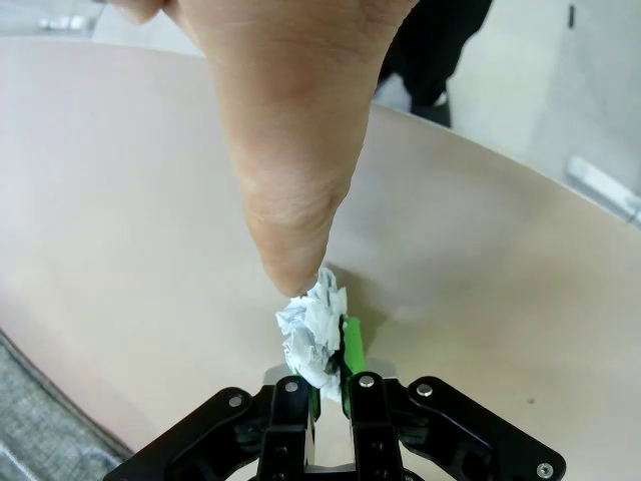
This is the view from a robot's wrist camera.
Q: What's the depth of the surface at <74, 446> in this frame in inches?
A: 8.3 inches
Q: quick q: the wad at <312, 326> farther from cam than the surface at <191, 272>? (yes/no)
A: no
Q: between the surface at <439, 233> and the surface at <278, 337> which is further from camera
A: the surface at <278, 337>
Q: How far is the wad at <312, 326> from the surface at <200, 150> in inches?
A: 4.1 inches
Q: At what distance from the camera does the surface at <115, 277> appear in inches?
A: 8.0 inches
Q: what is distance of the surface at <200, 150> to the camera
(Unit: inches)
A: 6.8 inches
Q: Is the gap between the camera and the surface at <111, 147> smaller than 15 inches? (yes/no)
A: yes
